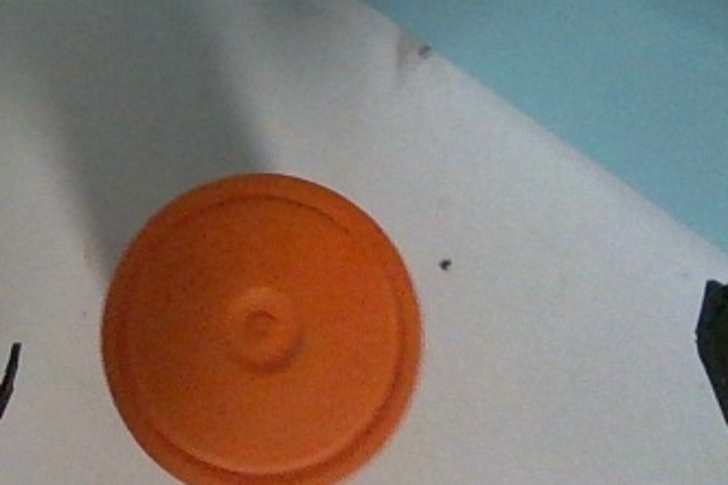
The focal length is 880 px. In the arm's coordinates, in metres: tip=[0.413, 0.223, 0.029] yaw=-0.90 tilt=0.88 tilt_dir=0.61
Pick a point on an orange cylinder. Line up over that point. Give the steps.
Orange cylinder: at (262, 334)
Going straight down, the gripper lands at: (284, 342)
Offset right in the picture: about -0.003 m
Offset up in the picture: about 0.001 m
Picture right, in the arm's axes = (cos(yaw), sin(yaw)) = (cos(-0.90), sin(-0.90)) = (0.622, -0.783)
Picture up, in the arm's axes = (-sin(yaw), cos(yaw)) = (0.783, 0.622)
Move = offset right * picture right + offset up * picture up = -0.003 * (0.622, -0.783) + 0.001 * (0.783, 0.622) = (-0.001, 0.003) m
Target = tip + move = (0.413, 0.223) + (-0.001, 0.003) = (0.412, 0.226) m
Distance to move = sqrt((-0.001)^2 + 0.003^2) = 0.003 m
Lined up before the move (within 0.02 m)? 0.003 < 0.02, so yes
